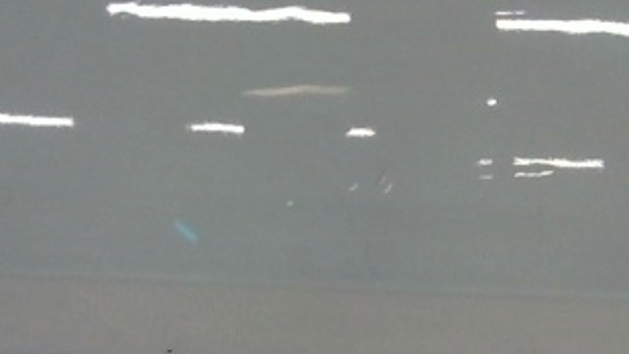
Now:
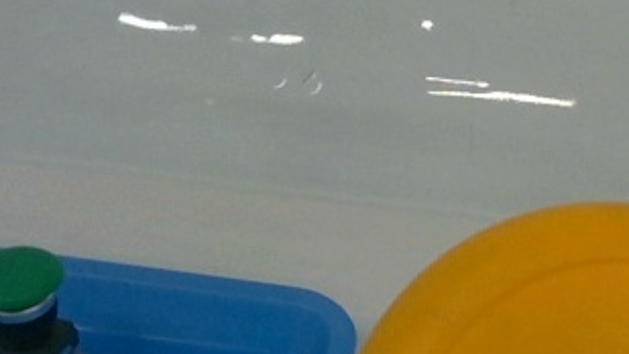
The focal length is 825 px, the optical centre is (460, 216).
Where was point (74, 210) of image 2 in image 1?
[168, 317]
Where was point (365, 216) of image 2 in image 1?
[444, 302]
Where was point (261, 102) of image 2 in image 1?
[337, 199]
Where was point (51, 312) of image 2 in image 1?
out of view
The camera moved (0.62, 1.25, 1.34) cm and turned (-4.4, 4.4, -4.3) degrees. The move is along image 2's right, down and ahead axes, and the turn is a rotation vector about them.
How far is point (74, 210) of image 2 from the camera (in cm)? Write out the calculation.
In image 1: (168, 317)
Lens distortion: small
Without the rotation = (168, 317) rotated by (4.4, -4.4, 4.3) degrees = (92, 230)
Shift in y = 230 - 210 = 20 px
Pixels from centre = 230 - 216 = 14 px
Depth = (focal length · move down - pixels from centre · move ahead) / shift = (825 · 1.25 - 14 · 1.34) / 20 = (1031.25 - 18.76) / 20 = 1012.49 / 20 = 50.6 cm
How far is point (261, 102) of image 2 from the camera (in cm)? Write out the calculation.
In image 1: (337, 199)
Lens distortion: small
Without the rotation = (337, 199) rotated by (4.4, -4.4, 4.3) degrees = (275, 123)
Shift in y = 123 - 102 = 21 px
Pixels from centre = 123 - 216 = -93 px
Depth = (focal length · move down - pixels from centre · move ahead) / shift = (825 · 1.25 - (-93) · 1.34) / 21 = (1031.25 - (-124.62)) / 21 = 1155.87 / 21 = 55.0 cm
